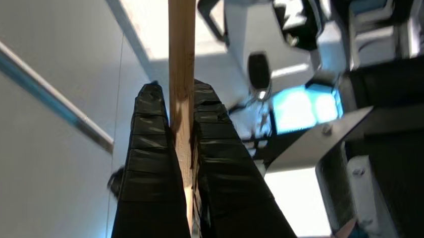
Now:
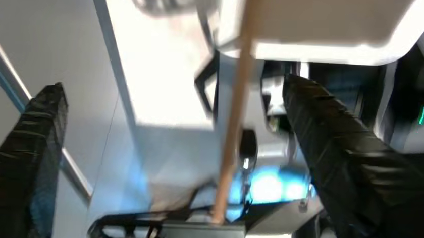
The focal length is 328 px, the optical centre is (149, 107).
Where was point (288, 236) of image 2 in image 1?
[312, 166]
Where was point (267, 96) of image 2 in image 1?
[281, 7]
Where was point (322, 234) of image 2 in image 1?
[351, 158]
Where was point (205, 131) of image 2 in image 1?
[220, 57]
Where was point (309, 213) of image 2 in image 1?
[334, 137]
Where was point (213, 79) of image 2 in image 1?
[218, 2]
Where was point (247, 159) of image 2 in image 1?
[261, 87]
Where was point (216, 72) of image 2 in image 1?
out of view
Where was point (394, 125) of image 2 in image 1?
out of view
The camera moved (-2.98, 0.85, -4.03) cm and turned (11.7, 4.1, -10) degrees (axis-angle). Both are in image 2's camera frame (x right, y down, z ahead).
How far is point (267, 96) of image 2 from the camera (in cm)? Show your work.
In image 1: (281, 7)
Lens distortion: small
Corrected for the turn = (281, 7) rotated by (-11.7, -4.1, 10) degrees = (259, 99)
Disparity in x = 259 − 267 = -8 px, too small to triangulate
Estimated depth ≈ 70.1 cm
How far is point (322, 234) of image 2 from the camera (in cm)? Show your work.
In image 1: (351, 158)
Lens distortion: small
Corrected for the turn = (351, 158) rotated by (-11.7, -4.1, 10) degrees = (314, 260)
Disparity in y = 260 − 234 = 26 px
Pixels from centre = 260 − 107 = 153 px
Depth = (focal length × move down − pixels from centre × move ahead) / disparity = (328 × 0.85 − 153 × (-4.03)) / 26 = (278.8 − (-616.59)) / 26 = 895.39 / 26 = 34.4 cm
